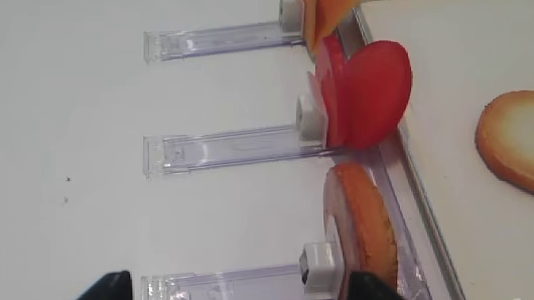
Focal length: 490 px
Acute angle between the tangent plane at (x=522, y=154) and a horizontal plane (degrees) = 5
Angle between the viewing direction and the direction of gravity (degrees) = 39
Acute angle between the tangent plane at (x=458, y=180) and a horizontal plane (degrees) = 0
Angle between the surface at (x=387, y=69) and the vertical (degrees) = 57
